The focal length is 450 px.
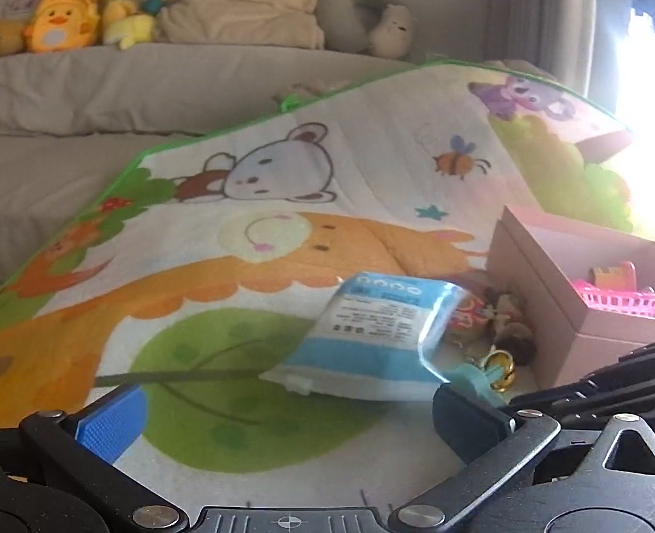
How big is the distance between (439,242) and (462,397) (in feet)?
1.239

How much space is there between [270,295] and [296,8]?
1.139 m

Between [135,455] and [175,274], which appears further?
[175,274]

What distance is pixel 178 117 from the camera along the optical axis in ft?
3.893

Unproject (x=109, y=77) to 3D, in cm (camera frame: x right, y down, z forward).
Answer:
(-63.8, -56.9, 114.4)

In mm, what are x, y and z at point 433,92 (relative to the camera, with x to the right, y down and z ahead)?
(179, -285, 690)

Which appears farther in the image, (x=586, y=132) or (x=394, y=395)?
(x=586, y=132)

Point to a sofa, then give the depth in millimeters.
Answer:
[76,120], 1183 millimeters

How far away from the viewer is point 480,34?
1282 mm

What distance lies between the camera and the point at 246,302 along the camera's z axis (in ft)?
1.050

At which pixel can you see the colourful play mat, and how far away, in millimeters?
(257, 217), 482 millimeters

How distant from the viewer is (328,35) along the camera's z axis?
1.183m

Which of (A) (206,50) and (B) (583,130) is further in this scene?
(A) (206,50)

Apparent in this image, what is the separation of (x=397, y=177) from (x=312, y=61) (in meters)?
0.681

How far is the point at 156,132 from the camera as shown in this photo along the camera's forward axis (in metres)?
1.204

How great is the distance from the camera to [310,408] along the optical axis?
0.234 meters

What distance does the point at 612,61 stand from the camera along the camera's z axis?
3.178 ft

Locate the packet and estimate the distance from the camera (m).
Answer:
(377, 343), 0.229 m

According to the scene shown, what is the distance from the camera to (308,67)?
1158 mm

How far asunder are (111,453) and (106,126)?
1.333 metres
